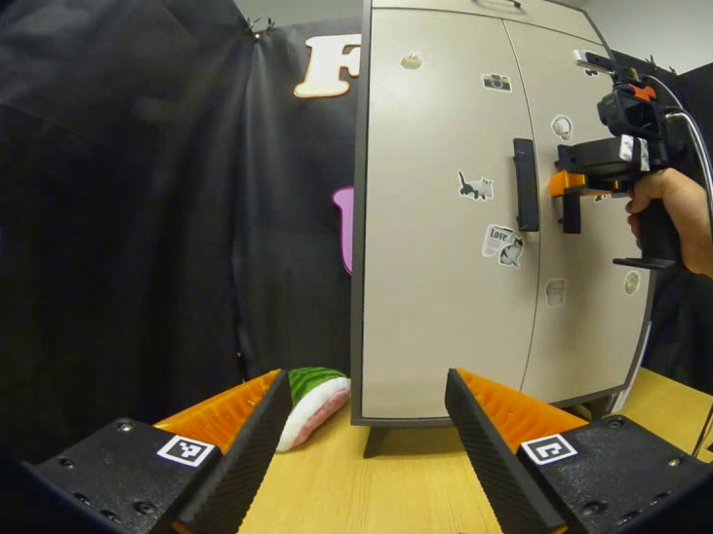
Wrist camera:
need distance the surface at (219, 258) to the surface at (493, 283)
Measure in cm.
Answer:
66.2 centimetres.
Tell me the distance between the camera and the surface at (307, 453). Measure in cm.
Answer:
51.0 centimetres.
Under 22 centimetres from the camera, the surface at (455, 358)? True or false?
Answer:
False.
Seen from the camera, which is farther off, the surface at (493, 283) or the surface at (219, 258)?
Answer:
The surface at (219, 258).
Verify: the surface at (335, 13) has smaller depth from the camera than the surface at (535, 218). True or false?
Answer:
False.
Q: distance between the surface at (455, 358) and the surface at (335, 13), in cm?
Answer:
123.1 centimetres.
